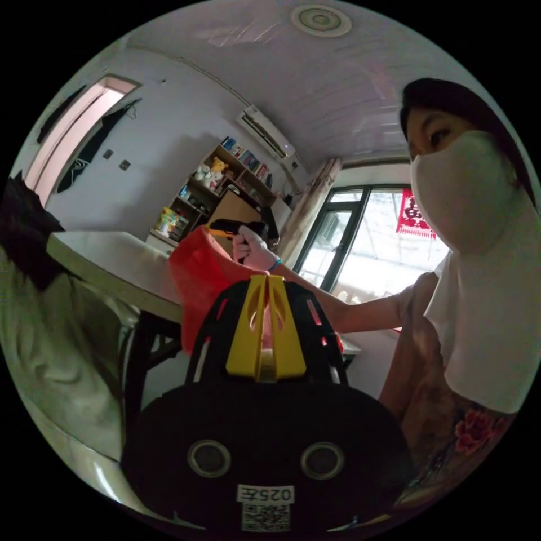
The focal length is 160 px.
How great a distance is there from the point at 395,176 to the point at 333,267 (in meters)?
1.426

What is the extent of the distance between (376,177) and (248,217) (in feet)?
5.632

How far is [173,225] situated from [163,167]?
0.726 meters

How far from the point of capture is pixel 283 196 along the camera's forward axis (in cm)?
200.1

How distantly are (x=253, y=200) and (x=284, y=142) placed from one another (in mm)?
1018

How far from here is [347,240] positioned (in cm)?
168.0

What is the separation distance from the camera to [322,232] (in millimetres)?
2111

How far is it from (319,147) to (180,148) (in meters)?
1.770

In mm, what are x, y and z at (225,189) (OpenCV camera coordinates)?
(-506, -908, 1471)

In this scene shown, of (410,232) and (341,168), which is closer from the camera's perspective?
(410,232)

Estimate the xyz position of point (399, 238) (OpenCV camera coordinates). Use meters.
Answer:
(1.327, -0.399, 1.334)

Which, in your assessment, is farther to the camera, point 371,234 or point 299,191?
point 299,191

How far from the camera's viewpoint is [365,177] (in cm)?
164.1

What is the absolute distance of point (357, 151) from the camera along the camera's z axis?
1.480 meters

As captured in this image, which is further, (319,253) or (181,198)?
(319,253)

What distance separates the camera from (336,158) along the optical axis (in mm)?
1697

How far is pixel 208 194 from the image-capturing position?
142.5 cm

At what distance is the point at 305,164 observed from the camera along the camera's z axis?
2122 millimetres

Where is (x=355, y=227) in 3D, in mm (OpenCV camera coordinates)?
(962, -574, 1660)

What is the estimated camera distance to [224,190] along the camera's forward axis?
1.474m

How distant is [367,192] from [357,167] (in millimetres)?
356
